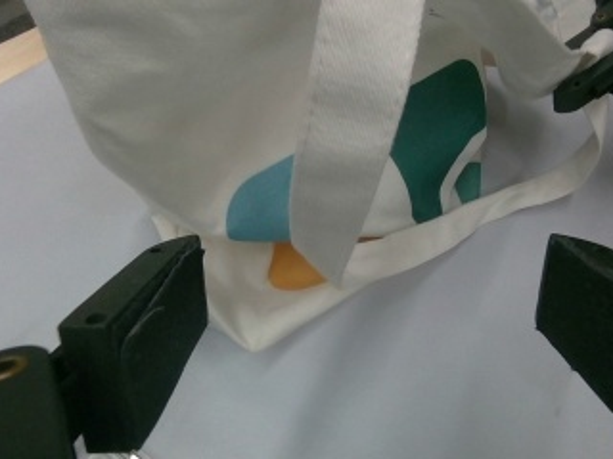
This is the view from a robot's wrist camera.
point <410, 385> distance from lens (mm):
243
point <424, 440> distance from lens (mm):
228
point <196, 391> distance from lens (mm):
233
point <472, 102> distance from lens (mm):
257
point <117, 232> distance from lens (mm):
279
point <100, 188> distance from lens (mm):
296
